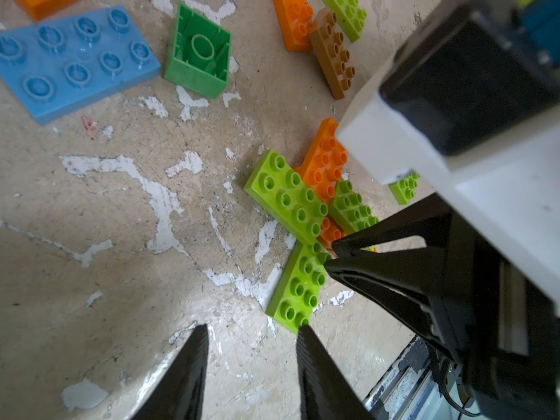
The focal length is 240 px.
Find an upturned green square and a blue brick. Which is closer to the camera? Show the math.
Upturned green square: pixel (197, 54), depth ≈ 12.8 cm
Blue brick: pixel (67, 62), depth ≈ 10.5 cm
Comparison: 10.5 < 12.8
Closer to the camera: blue brick
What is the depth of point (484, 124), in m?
0.06
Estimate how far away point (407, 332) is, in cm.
27.0
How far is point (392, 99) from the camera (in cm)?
6.7
